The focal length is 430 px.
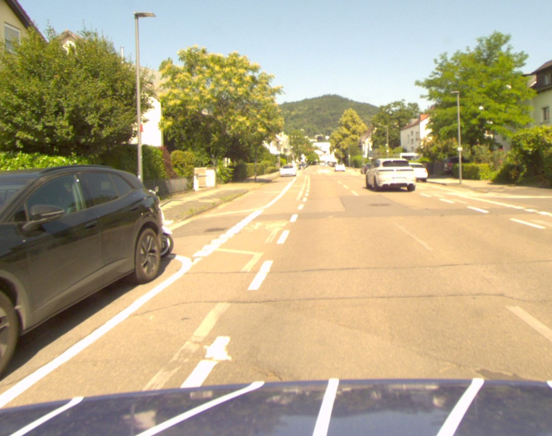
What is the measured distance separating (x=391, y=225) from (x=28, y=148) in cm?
1144

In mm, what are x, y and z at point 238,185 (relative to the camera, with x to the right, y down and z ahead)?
(-2533, -2517, 32441)

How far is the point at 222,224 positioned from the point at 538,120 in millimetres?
28720

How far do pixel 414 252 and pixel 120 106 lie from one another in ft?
37.2

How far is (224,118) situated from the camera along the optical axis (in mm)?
31768

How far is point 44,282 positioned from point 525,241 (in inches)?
322

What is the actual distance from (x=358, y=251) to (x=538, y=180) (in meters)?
18.6

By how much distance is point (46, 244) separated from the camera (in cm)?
429

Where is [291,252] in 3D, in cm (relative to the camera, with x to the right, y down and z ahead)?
(36, 62, 812)

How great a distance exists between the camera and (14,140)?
13653 millimetres

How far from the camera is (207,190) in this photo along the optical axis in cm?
2658

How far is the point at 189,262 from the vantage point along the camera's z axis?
7895 mm

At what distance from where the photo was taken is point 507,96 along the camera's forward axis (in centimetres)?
2773

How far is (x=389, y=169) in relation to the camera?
19.0m

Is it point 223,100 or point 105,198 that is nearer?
point 105,198

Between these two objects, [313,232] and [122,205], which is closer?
[122,205]

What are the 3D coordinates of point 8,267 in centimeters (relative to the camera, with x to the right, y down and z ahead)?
(-205, 36, 375)

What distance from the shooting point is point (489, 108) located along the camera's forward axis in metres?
27.4

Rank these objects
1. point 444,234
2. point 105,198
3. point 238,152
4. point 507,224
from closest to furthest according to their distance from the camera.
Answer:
point 105,198, point 444,234, point 507,224, point 238,152

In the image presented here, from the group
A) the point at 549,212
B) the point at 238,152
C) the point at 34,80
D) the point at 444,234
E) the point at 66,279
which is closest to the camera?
the point at 66,279

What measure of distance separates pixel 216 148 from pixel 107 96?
62.5 ft

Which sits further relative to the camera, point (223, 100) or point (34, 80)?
point (223, 100)

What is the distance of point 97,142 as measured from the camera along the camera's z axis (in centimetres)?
1416
